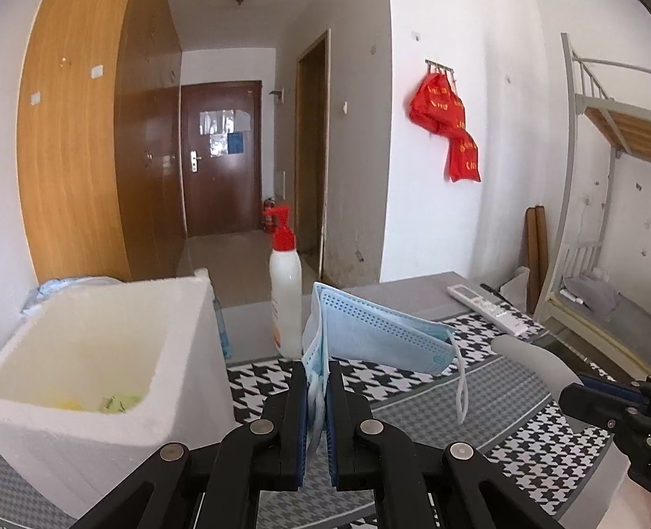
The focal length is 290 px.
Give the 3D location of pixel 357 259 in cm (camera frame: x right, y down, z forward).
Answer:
(19.3, -3.1, 178.7)

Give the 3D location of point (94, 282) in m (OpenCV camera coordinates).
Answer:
(-1.047, 0.053, 1.017)

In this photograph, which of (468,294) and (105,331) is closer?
(105,331)

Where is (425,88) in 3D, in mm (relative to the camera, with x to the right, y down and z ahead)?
(491, -877, 1189)

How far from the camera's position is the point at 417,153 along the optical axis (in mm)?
1372

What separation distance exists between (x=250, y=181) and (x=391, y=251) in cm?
267.2

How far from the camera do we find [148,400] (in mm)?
107

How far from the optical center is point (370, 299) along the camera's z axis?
546 mm

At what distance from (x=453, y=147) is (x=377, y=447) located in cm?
163.5

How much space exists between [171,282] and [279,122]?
3404 mm

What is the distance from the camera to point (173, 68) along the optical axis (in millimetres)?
2269

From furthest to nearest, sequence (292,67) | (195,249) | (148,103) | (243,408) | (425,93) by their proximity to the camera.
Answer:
(195,249)
(292,67)
(148,103)
(425,93)
(243,408)

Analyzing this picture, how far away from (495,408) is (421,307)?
25.6cm

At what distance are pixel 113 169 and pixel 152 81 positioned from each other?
109.3 centimetres

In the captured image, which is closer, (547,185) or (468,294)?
(468,294)

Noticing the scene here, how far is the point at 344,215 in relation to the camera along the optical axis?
1.89 metres

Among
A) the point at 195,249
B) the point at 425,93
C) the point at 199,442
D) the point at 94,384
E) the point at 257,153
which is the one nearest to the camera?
the point at 199,442

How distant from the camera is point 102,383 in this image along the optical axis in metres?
0.22

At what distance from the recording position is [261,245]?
3.28m

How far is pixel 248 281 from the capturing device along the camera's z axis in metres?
2.37

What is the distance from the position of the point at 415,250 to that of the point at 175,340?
5.084 feet

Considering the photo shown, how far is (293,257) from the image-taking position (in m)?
0.35

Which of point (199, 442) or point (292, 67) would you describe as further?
point (292, 67)
